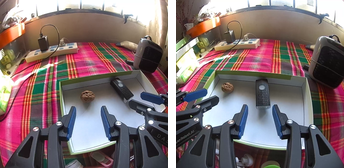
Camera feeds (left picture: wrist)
1. Depth to the white power strip @ (51, 51), please. Answer in a sentence.
The estimated depth of the white power strip @ (51, 51) from the camera is 301 mm.
2. Is the gap between the camera and the brown walnut @ (87, 96) smaller than 200 mm? (Y/N)
Y.
3. the camera and the grey-and-black heater @ (148, 57) less than 460 mm apart? (Y/N)
Y.
4. Find the distance between the grey-and-black heater @ (148, 57) and the brown walnut @ (87, 96). Answer in a sentence.
The distance of the grey-and-black heater @ (148, 57) from the brown walnut @ (87, 96) is about 251 mm.
5. Need depth of the surface at (80, 54) from the camera. Answer in a sentence.
Measured from the camera, the surface at (80, 54) is 318 mm away.
6. How far does the surface at (23, 109) lie from the point of view of this shot? Answer in a sentence.
From the lens, the surface at (23, 109) is about 156 mm away.
7. What's the depth of the surface at (152, 61) in this frame? Answer in a sentence.
From the lens, the surface at (152, 61) is about 202 mm away.
